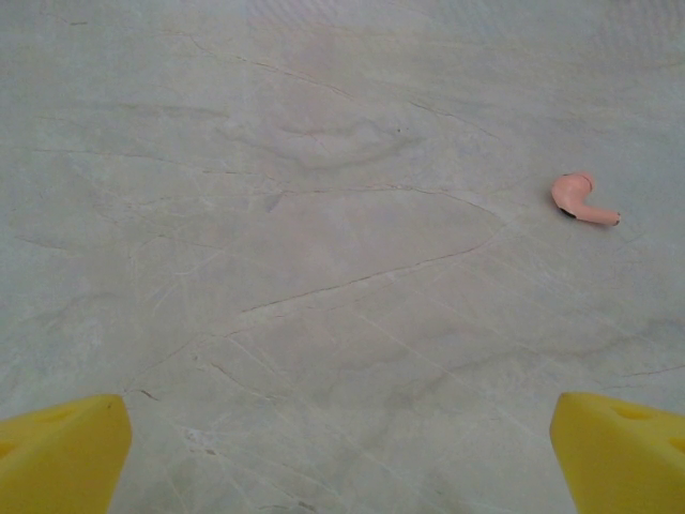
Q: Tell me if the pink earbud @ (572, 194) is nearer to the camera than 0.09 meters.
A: Nope.
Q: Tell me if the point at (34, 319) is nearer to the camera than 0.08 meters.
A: Nope.
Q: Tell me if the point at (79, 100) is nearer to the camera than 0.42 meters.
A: Yep.
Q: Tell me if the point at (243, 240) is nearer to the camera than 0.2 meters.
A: Yep.
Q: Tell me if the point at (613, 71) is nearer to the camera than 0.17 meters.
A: Nope.
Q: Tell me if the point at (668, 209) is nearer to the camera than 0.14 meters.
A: Nope.
